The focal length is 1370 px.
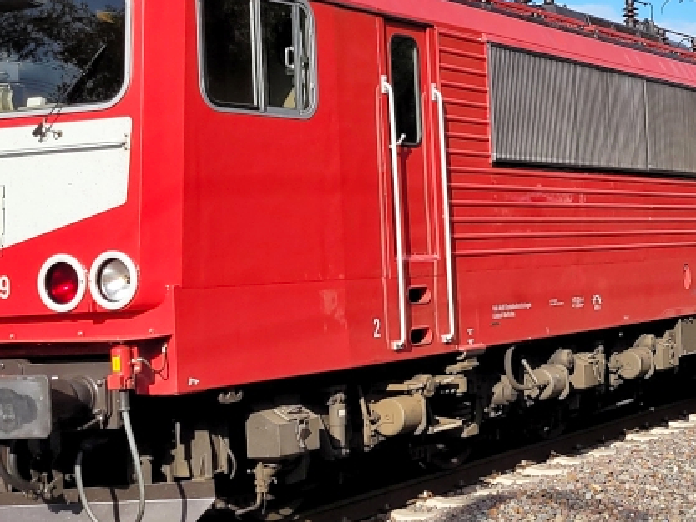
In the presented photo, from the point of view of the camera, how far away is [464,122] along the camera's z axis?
1021 cm

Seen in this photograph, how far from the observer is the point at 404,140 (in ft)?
31.2

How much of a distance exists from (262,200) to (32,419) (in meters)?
1.82

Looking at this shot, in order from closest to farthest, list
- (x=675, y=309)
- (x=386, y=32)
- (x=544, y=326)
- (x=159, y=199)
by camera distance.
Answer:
1. (x=159, y=199)
2. (x=386, y=32)
3. (x=544, y=326)
4. (x=675, y=309)

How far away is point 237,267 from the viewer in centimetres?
799

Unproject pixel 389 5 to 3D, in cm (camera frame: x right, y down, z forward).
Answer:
(29, -174, 944)

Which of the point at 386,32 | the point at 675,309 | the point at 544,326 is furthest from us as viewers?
the point at 675,309

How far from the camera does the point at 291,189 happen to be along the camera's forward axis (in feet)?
27.6

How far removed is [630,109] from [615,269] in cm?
155

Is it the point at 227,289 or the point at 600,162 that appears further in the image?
the point at 600,162

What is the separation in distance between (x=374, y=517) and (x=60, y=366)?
2900 millimetres

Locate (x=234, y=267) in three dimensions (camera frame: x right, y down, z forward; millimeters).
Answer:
(-621, 36, 7969)

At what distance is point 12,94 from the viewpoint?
8.12 m

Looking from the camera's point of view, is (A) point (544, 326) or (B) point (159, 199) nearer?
(B) point (159, 199)

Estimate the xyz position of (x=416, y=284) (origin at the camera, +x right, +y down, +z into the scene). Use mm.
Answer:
(477, 160, 9536)

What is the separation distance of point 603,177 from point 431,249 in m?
3.10

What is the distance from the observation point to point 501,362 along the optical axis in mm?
11369

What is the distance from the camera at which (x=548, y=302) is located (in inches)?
443

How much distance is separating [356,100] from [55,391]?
109 inches

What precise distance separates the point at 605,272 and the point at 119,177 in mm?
5737

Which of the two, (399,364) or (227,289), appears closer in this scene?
(227,289)

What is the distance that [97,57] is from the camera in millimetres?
7927

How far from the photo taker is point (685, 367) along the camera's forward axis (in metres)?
17.1
